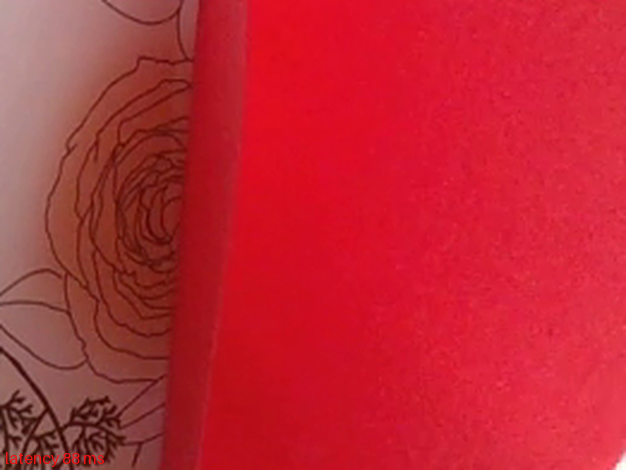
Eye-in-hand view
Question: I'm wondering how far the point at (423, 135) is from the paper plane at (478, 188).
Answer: 0.3 inches.

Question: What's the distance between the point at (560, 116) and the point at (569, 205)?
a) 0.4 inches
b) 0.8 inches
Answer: a

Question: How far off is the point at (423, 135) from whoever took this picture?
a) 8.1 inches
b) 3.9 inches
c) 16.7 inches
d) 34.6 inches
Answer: b

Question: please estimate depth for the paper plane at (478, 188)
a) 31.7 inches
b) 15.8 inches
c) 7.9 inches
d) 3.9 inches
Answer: d

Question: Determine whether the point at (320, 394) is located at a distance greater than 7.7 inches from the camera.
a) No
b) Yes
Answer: a

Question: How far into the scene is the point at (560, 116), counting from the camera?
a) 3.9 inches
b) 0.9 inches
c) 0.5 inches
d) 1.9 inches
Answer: a

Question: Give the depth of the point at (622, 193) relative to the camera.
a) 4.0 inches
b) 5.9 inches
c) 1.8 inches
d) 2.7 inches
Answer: a

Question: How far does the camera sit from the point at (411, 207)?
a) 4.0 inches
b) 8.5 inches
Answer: a

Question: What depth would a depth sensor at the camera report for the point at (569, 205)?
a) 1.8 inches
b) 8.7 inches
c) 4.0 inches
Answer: c

